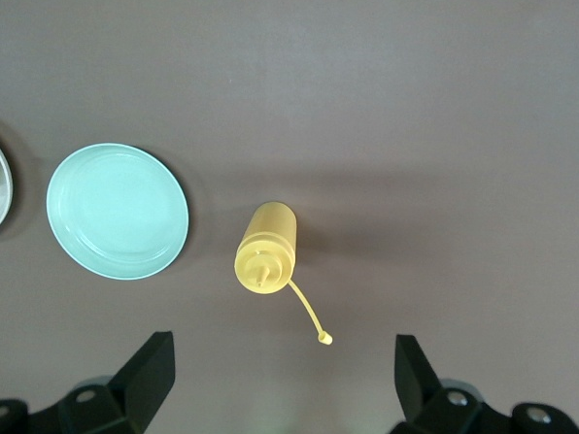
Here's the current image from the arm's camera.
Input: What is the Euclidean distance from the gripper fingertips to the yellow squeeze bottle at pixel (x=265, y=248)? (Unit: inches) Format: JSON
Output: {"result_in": 9.1}
